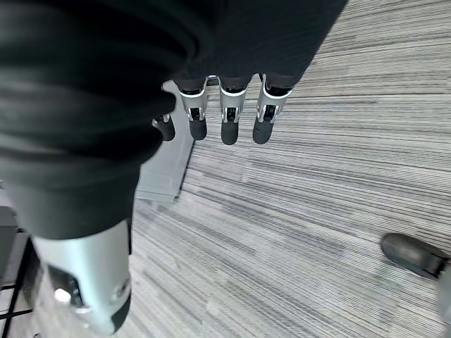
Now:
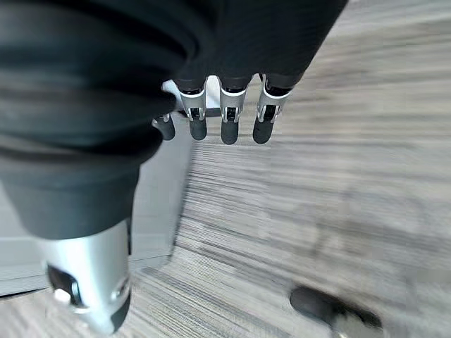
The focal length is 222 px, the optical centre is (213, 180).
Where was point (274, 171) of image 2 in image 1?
hidden
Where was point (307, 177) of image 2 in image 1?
[281, 131]
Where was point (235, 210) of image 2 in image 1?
[226, 160]
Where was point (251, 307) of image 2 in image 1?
[230, 233]
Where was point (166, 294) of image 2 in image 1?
[172, 226]
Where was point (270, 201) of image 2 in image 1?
[252, 152]
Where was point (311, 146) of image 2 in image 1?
[287, 106]
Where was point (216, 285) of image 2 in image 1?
[207, 218]
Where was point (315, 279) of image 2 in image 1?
[277, 211]
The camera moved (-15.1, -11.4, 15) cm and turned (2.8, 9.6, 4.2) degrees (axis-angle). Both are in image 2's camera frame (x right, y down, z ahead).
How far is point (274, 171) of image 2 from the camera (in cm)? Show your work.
Match in image 1: hidden, so can't triangulate
Depth ≈ 58.9 cm
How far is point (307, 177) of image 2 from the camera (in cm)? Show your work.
Match in image 1: (281, 131)
Lens distortion: small
Corrected for the turn = (281, 131) rotated by (-2.8, -9.6, -4.2) degrees = (238, 140)
Shift in x = 238 - 307 = -69 px
Pixels from centre = 238 - 213 = 25 px
Depth = (focal length × move right - pixels from centre × move ahead) / shift = (222 × (-15.1) - 25 × 15) / (-69) = (-3352.2 - 375) / (-69) = -3727.2 / (-69) = 54.0 cm
